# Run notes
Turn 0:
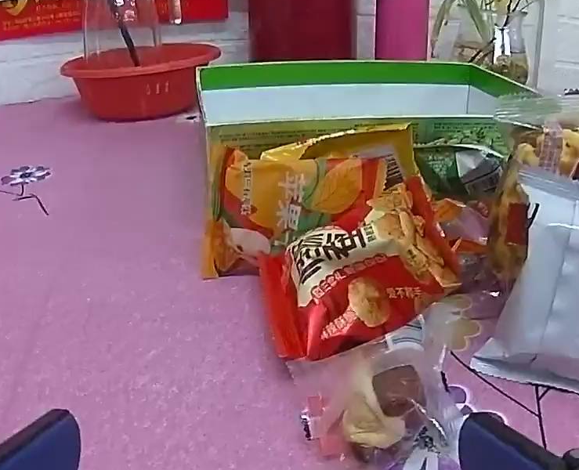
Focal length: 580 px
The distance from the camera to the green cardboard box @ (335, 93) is 54.1 cm.
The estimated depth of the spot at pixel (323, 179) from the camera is 29.7 cm.
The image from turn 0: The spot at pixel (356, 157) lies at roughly 30.0 cm from the camera.
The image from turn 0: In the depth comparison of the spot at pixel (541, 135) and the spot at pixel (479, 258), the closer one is the spot at pixel (541, 135).
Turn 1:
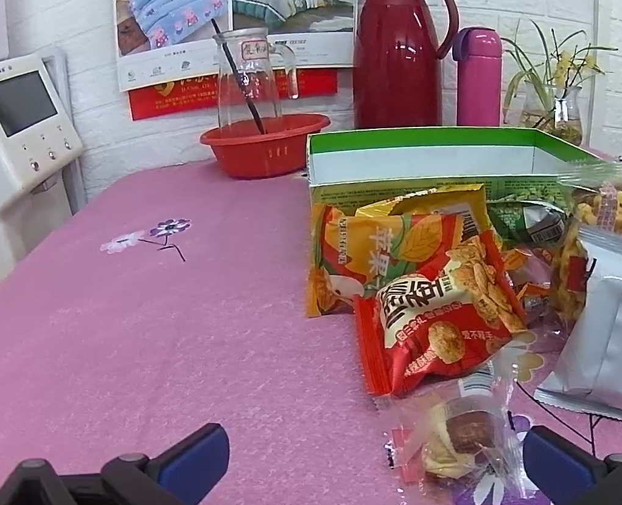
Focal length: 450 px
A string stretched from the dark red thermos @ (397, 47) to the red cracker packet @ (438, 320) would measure 49.7 cm.
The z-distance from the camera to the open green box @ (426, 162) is 50.4 cm.
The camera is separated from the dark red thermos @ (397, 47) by 58.5 cm.
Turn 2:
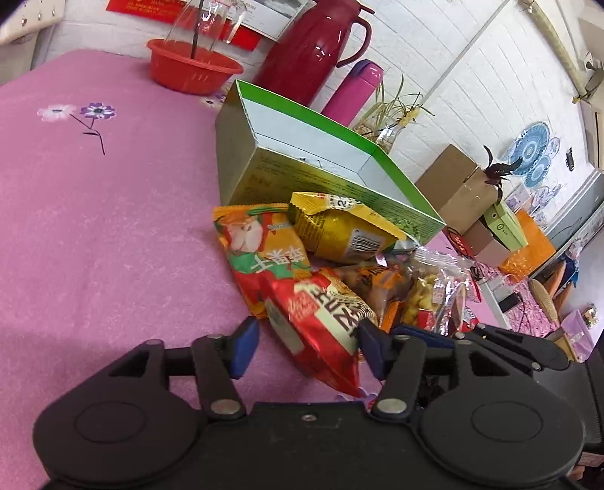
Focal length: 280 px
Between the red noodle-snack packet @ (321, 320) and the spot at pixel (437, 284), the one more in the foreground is the red noodle-snack packet @ (321, 320).
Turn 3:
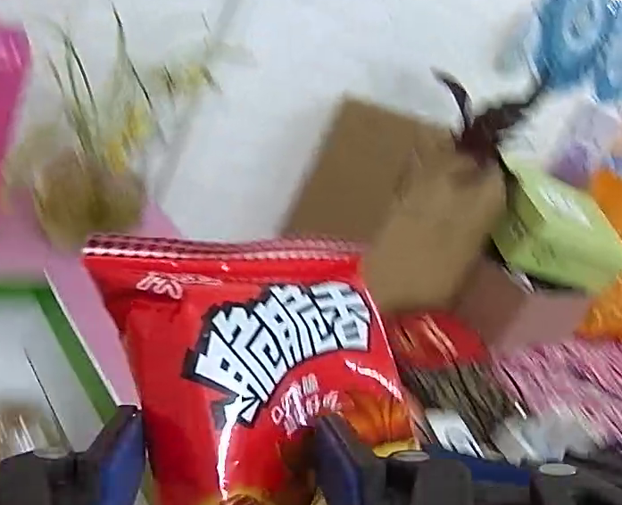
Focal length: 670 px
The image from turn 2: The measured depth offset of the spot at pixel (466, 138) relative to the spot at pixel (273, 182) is 58.1 cm.
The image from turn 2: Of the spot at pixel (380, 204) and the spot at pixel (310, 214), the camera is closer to the spot at pixel (310, 214).
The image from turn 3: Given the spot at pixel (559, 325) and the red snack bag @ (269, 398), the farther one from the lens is the spot at pixel (559, 325).
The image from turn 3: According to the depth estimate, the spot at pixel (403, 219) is 80.3 cm from the camera.
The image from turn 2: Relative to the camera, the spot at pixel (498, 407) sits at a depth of 5.1 cm.
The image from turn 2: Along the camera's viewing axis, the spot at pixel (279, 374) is 16.0 cm out.
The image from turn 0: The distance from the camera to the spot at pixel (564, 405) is 22.3 cm.
